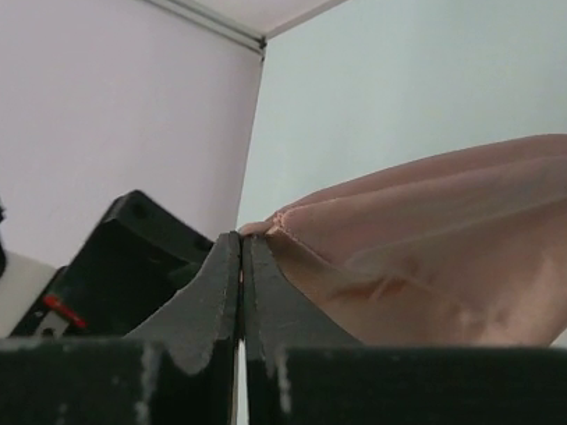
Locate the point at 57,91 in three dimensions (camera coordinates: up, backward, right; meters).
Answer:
(0.189, -0.818, -0.352)

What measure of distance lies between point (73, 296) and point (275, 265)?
0.140m

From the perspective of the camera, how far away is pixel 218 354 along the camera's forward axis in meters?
0.069

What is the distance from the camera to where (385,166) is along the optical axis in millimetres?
676

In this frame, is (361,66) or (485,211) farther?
(361,66)

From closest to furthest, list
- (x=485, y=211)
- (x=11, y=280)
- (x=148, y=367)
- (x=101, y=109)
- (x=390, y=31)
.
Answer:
1. (x=148, y=367)
2. (x=485, y=211)
3. (x=11, y=280)
4. (x=390, y=31)
5. (x=101, y=109)

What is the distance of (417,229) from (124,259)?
0.133 m

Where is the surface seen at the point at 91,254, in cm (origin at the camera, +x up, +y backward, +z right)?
(-1.8, -23.3, -8.4)

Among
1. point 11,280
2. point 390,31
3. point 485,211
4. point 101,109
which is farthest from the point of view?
point 101,109

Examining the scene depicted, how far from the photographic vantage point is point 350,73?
771mm

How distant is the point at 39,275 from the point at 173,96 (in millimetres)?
749

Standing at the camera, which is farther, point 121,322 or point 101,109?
point 101,109

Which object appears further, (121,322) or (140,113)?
(140,113)

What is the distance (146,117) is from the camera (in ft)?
2.977

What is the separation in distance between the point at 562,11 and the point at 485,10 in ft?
0.304

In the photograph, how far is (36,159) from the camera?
79.9 cm

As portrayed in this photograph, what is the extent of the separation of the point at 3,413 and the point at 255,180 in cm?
87.8

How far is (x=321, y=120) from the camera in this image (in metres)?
0.801

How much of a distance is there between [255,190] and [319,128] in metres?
0.165

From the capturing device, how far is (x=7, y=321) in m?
0.215

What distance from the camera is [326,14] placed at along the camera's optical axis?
854 millimetres

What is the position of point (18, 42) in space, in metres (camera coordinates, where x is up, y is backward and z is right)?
(0.257, -0.783, -0.401)

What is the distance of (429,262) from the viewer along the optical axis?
18.2cm
